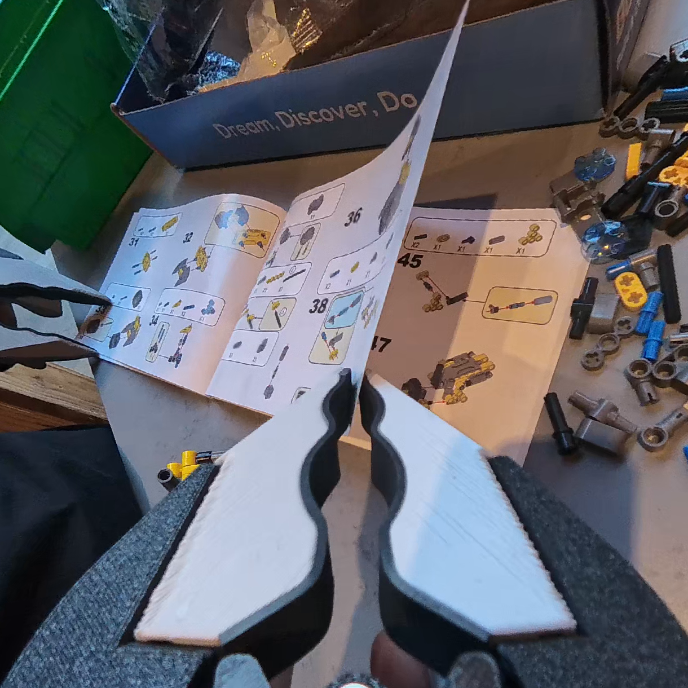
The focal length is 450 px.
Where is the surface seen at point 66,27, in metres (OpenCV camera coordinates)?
(-0.199, -0.219, 0.379)

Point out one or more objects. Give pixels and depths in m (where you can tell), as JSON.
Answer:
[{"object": "dark blue cardboard box", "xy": [404, 114]}, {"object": "green bin", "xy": [34, 114], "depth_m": 0.384}, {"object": "booklet", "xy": [193, 289], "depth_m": 0.299}]

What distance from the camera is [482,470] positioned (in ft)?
0.295

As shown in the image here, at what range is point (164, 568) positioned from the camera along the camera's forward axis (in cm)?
6.8

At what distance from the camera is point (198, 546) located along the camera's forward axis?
0.073 m

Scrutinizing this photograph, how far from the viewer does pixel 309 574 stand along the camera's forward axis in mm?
66

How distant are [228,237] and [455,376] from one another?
0.580ft

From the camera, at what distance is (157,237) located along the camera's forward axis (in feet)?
1.220

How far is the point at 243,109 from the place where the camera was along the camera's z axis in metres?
0.303

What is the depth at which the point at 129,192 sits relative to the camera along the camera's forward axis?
0.448 metres

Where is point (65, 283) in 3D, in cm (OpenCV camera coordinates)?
(-21.2, -4.0, 36.7)

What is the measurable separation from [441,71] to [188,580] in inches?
6.97

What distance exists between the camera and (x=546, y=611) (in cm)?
6.0
